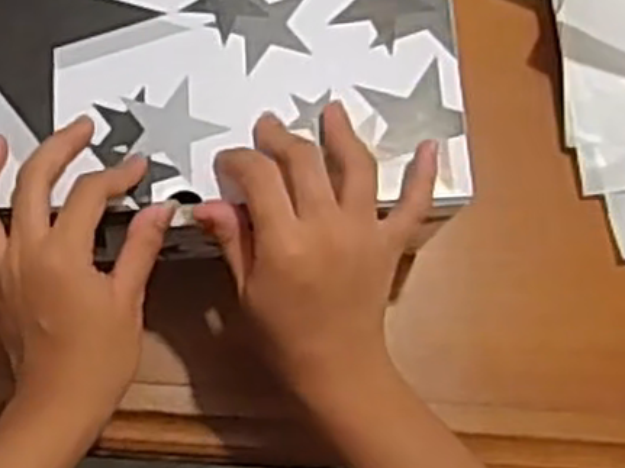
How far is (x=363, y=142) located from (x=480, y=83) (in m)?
0.164

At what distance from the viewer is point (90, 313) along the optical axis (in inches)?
18.22

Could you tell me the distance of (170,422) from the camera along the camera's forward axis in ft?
1.883

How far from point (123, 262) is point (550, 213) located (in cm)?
27.4

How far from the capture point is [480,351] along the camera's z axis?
61.5cm

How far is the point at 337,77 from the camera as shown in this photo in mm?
536

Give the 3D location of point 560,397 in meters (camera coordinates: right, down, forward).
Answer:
(0.136, 0.092, 0.618)

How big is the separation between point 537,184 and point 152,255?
0.851 feet

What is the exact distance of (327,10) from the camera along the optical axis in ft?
1.788

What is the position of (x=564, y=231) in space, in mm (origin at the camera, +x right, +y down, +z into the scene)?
(143, -2, 641)

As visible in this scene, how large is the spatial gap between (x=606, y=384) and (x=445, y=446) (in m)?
0.200

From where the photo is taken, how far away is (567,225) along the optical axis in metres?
0.643

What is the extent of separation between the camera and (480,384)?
0.610 metres

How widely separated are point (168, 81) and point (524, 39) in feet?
0.808

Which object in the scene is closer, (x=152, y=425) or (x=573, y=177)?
(x=152, y=425)

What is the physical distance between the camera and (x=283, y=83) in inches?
20.94

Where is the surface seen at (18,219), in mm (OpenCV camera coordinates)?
(-137, -7, 472)

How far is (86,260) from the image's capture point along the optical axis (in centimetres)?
46.2

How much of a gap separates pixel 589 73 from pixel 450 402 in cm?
21.2
